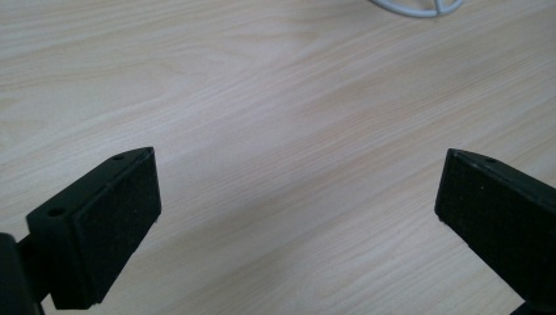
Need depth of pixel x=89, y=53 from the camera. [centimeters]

19.4 centimeters

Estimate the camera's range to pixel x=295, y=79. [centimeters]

21.4 centimeters

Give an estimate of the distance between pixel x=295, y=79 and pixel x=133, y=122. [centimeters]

11.7 centimeters

